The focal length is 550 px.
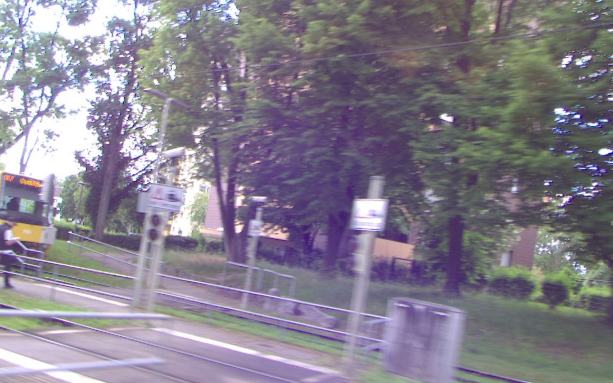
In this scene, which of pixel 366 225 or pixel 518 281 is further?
pixel 518 281

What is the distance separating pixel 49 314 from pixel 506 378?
31.5 feet

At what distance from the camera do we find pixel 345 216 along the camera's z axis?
76.9 ft

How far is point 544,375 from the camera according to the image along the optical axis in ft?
40.8

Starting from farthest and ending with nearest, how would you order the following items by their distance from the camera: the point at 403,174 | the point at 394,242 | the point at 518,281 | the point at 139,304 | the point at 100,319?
the point at 394,242 > the point at 518,281 > the point at 403,174 > the point at 139,304 > the point at 100,319

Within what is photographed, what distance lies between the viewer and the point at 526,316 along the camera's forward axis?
17.1m

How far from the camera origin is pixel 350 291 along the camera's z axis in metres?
19.1

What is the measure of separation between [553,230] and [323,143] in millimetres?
7467

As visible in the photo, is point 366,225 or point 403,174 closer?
point 366,225

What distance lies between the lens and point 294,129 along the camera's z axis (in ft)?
64.6

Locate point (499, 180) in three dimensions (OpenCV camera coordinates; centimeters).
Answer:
(501, -26, 1471)

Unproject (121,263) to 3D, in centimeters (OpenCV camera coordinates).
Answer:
(-833, 313, 2454)

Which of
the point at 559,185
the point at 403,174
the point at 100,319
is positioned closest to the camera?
the point at 100,319

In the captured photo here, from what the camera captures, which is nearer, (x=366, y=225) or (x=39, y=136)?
(x=366, y=225)

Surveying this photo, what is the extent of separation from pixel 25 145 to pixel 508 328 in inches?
1171

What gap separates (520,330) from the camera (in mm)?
15695

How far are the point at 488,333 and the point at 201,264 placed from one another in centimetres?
1290

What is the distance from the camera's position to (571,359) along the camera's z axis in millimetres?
13727

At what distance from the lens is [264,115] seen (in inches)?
735

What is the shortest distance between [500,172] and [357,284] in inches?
376

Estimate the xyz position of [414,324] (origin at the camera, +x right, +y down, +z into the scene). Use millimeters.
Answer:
(1828, 2160, 9304)

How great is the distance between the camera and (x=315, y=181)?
19.2 meters

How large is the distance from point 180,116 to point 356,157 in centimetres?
972
